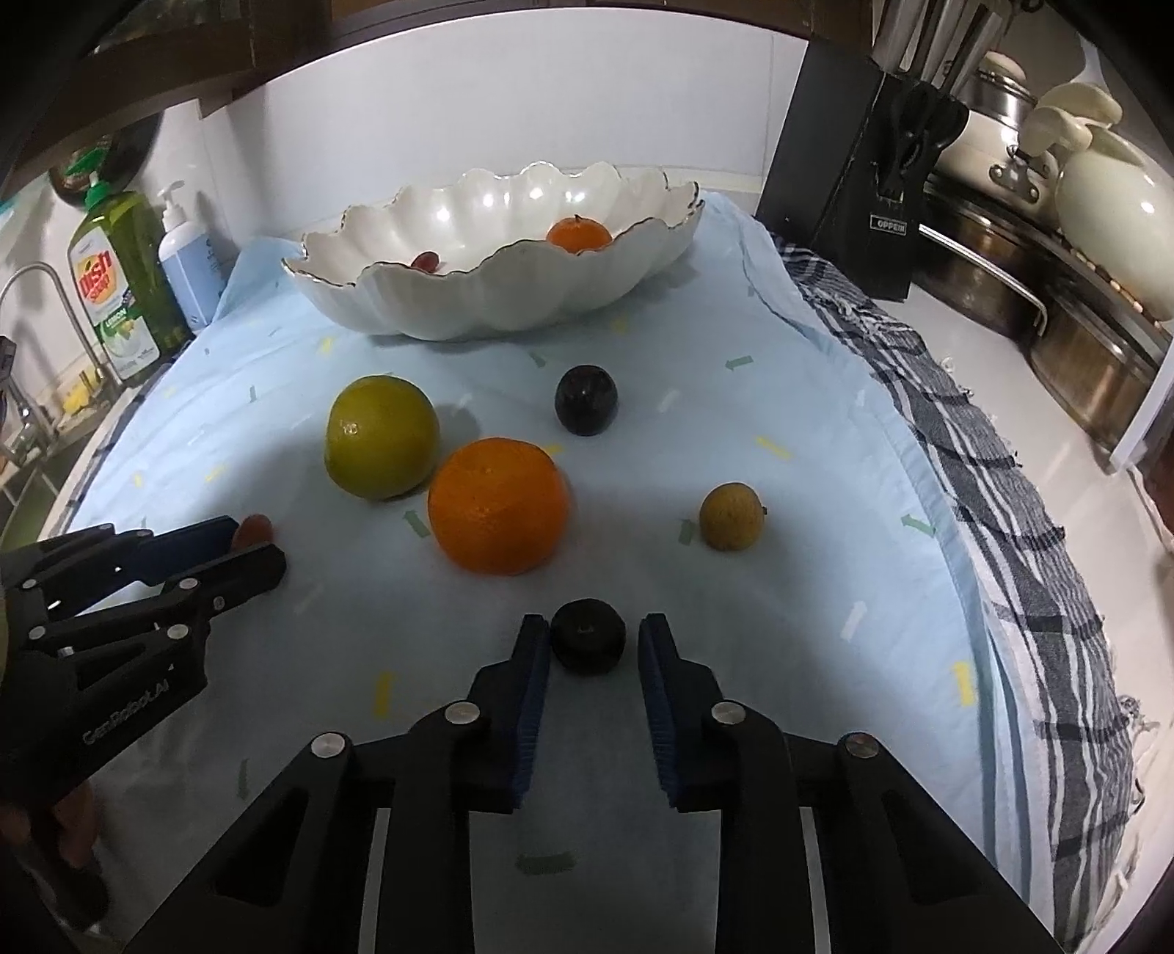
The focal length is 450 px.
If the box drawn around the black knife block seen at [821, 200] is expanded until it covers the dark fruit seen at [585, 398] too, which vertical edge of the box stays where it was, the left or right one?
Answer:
right
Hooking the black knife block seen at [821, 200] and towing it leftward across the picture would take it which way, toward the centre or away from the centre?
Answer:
toward the centre
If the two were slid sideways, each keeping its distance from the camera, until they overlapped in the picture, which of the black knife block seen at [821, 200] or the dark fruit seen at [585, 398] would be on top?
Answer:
the dark fruit
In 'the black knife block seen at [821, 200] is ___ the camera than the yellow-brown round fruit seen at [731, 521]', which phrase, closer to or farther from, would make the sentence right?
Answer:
farther from
